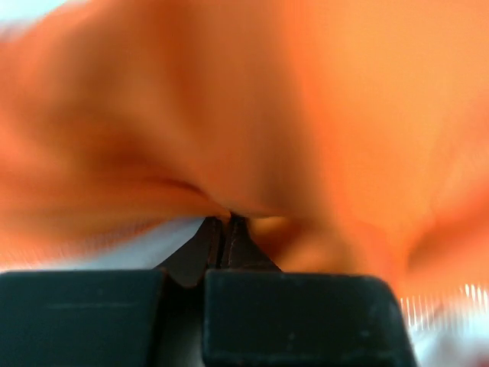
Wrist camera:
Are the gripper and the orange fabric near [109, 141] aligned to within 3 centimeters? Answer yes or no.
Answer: no
